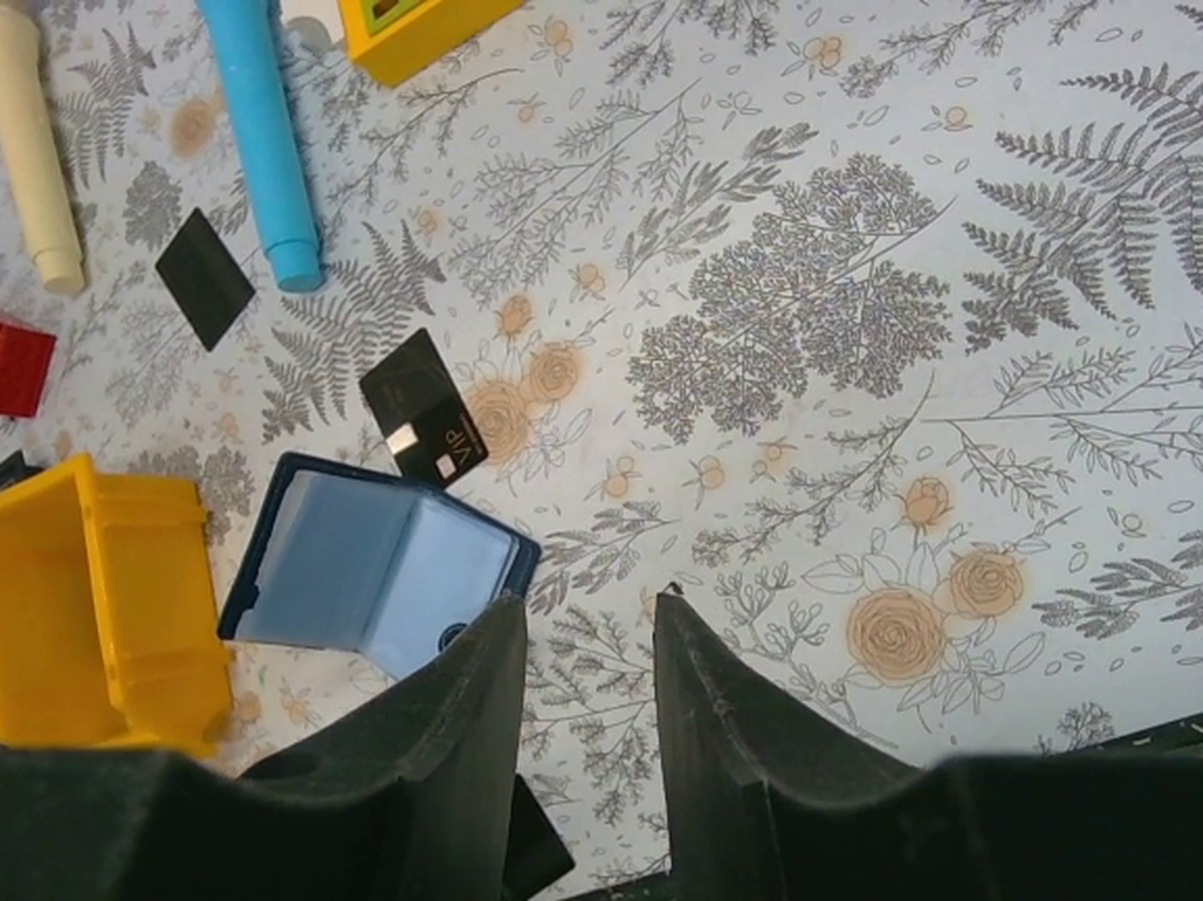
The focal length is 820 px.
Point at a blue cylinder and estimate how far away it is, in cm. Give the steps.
Location: (263, 134)
Edges: (241, 149), (293, 135)
Size in pixels = √((293 − 241)² + (149 − 135)²) = 54 px
True size ≈ 3.1 cm
Distance from the camera = focal length × true size ÷ size in pixels = 820 × 3.1 ÷ 54 = 47.1 cm
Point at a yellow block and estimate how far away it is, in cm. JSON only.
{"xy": [415, 36], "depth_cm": 43.0}
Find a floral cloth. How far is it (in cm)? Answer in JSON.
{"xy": [841, 313], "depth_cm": 35.4}
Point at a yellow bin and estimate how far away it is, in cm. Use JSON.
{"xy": [55, 568], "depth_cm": 51.8}
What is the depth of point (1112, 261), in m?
0.311
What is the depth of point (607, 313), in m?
0.401
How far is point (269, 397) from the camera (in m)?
0.495
